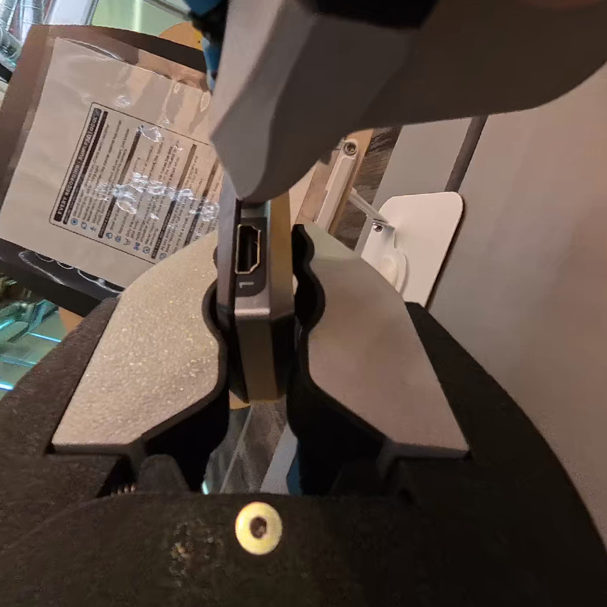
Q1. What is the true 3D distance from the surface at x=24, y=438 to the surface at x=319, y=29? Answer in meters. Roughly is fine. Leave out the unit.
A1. 0.07

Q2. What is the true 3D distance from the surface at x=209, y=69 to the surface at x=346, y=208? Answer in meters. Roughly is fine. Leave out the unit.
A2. 2.54

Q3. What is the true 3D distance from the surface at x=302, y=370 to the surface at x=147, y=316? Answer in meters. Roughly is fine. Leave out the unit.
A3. 0.04

